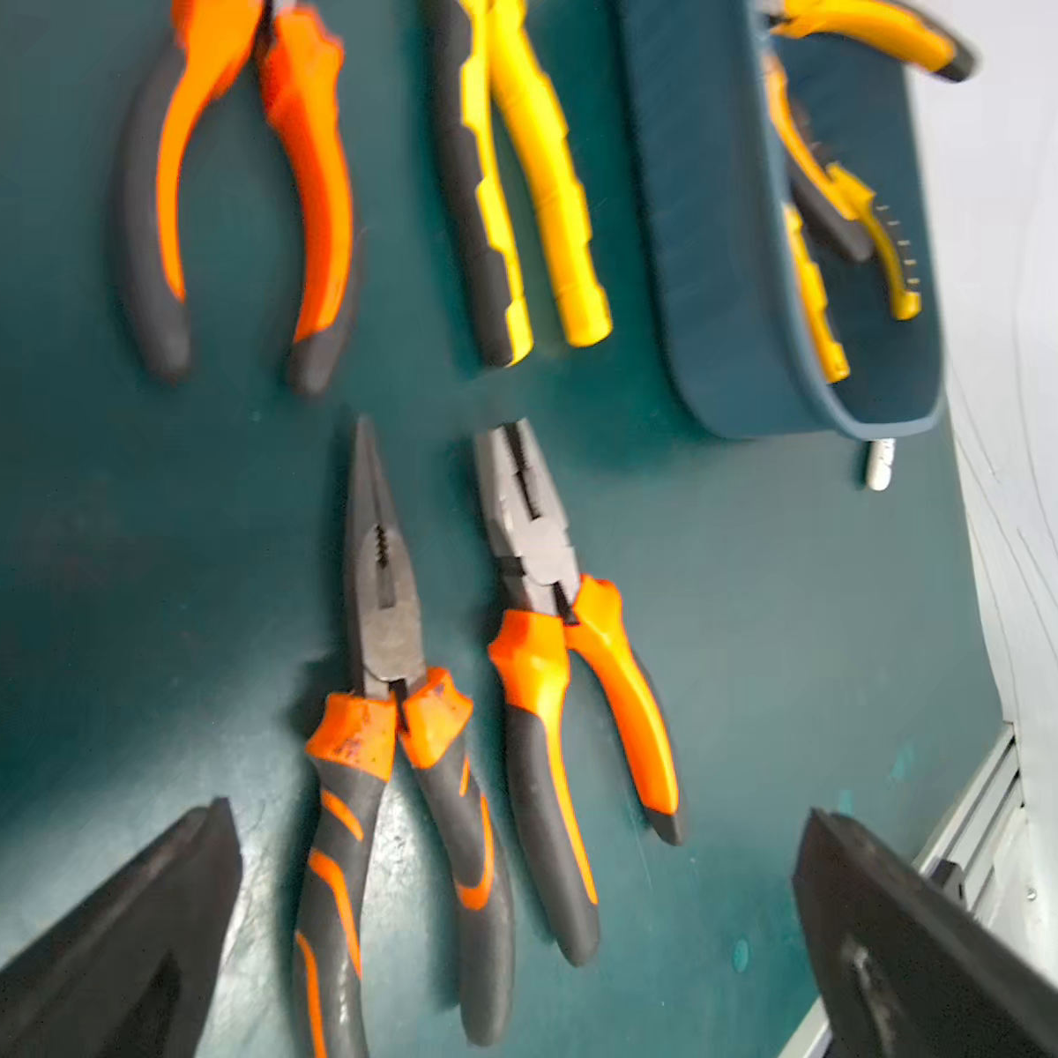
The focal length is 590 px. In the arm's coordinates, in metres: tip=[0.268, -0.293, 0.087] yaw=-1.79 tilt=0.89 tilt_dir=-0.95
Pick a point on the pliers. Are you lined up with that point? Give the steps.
Pliers: pixel (403, 696)
Where the gripper would land if lowered straight down: (354, 766)
Error right in the picture ≈ 0.016 m
Error up in the picture ≈ 0.014 m
Picture right, in the arm's axes = (cos(yaw), sin(yaw)) = (cos(-1.79), sin(-1.79)) = (-0.217, -0.976)
Picture up, in the arm's axes = (-sin(yaw), cos(yaw)) = (0.976, -0.217)
Move = error right · picture right + error up · picture up = 0.016 · (-0.217, -0.976) + 0.014 · (0.976, -0.217) = (0.010, -0.019) m
Goal = tip + move = (0.268, -0.293) + (0.010, -0.019) = (0.278, -0.312) m
Distance to move = √(0.010² + (-0.019)²) = 0.021 m
Lined up (within 0.02 m)? 0.021 ≥ 0.02, so no
